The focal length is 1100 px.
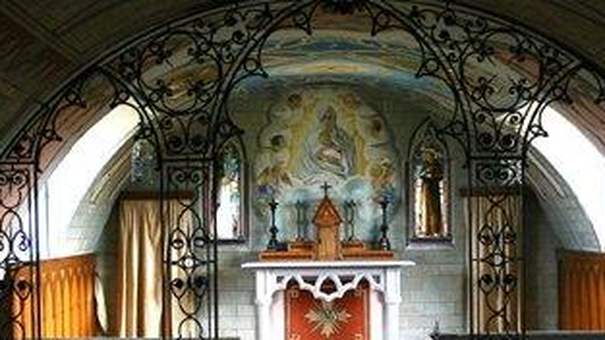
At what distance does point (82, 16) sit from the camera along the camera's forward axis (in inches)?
260

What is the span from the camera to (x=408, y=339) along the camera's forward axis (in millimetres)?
15035

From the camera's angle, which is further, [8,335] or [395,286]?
[395,286]

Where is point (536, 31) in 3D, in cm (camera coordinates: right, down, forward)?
(163, -96, 771)

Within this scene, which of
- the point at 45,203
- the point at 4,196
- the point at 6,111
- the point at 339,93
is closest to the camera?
the point at 6,111

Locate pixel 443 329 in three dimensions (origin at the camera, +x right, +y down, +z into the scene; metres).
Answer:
(1.94, 2.19, 15.02)

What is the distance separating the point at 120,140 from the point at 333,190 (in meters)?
3.32

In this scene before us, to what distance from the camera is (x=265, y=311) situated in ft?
44.5

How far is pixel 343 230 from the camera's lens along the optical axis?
1503 centimetres

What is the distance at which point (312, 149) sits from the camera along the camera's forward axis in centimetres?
1495

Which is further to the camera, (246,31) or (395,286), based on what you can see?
(395,286)

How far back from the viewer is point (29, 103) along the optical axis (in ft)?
24.6

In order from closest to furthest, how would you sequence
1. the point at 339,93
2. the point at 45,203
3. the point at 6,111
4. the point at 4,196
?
the point at 6,111 < the point at 4,196 < the point at 45,203 < the point at 339,93

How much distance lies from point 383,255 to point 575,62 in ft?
19.9

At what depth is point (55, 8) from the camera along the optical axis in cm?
618

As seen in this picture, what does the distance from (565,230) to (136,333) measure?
18.8 feet

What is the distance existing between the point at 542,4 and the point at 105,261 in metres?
9.08

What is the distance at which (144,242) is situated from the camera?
47.9ft

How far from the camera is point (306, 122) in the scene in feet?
48.8

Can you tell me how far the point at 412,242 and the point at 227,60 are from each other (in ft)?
16.6

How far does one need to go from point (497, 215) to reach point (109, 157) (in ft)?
17.0

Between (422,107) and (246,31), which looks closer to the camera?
(246,31)

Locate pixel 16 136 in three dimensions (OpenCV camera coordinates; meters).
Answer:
(-1.99, -0.23, 7.81)
